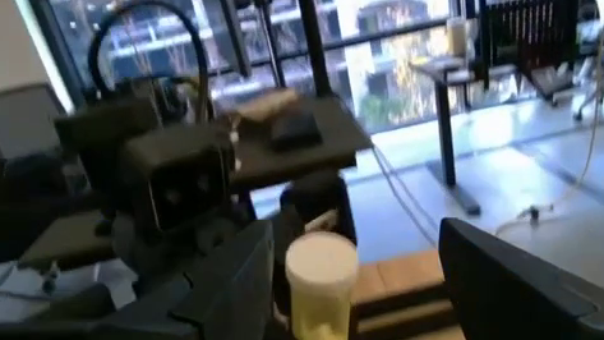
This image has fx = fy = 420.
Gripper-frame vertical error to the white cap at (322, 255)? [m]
0.030 down
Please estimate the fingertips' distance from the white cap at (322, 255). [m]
0.048
